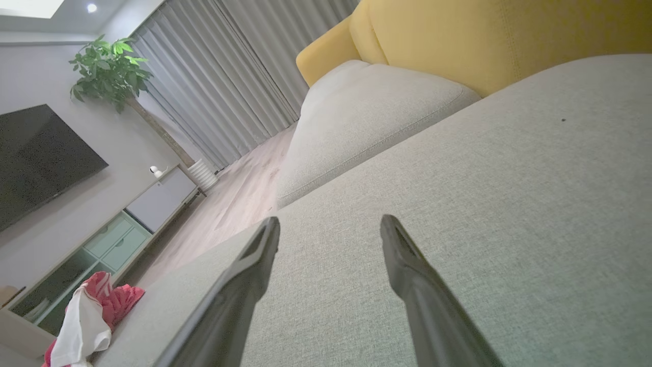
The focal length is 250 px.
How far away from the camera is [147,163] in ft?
9.657

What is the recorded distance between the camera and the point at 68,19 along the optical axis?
2.621 meters

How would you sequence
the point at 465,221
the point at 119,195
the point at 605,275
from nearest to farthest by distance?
the point at 605,275 → the point at 465,221 → the point at 119,195

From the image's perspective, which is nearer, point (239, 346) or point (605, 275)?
point (239, 346)

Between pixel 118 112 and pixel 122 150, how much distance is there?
1.785ft

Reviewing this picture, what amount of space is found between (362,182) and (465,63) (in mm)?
457

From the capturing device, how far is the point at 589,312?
0.414 ft

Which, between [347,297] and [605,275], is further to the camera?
[347,297]

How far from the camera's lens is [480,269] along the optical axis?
0.173 m

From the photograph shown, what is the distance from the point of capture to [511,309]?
14.7 centimetres

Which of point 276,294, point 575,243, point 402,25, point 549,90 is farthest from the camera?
point 402,25

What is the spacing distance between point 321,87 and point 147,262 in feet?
7.130

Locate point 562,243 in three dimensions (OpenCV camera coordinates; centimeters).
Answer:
(15.3, 2.6, 15.7)

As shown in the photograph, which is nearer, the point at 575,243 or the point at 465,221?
the point at 575,243

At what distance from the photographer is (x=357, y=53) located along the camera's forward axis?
2.455 meters

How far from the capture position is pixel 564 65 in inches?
13.64

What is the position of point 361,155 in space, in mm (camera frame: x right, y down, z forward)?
(81, -111, 579)

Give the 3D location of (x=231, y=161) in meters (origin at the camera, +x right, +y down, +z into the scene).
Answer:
(-1.535, -0.690, 4.055)

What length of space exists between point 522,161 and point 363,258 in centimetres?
17.0

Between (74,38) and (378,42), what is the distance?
3.725 metres

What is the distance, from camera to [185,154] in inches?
128.80

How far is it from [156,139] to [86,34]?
5.276ft

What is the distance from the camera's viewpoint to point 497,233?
0.610 feet
